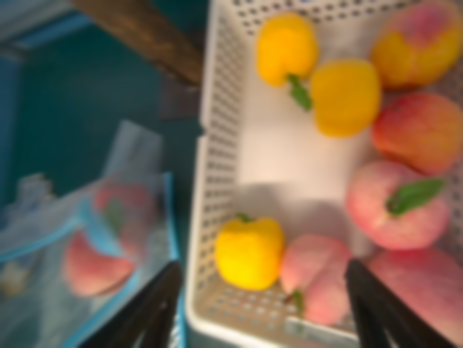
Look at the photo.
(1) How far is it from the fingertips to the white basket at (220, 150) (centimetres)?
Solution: 16.0 cm
